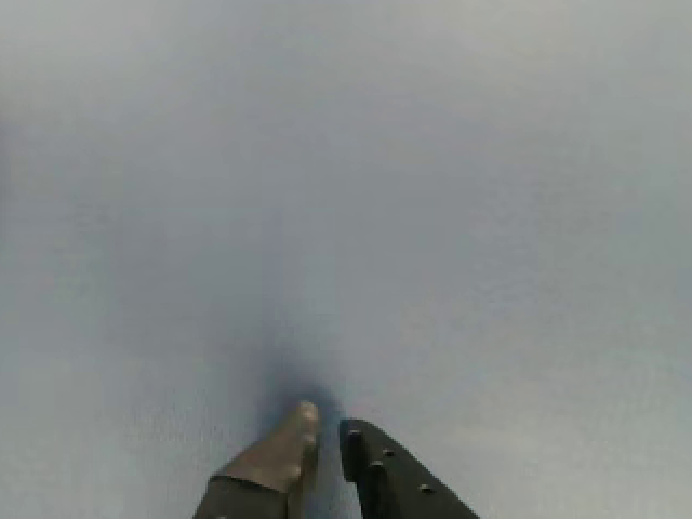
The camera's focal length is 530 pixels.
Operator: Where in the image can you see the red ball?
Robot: not in this picture
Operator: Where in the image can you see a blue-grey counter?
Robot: x=546, y=74
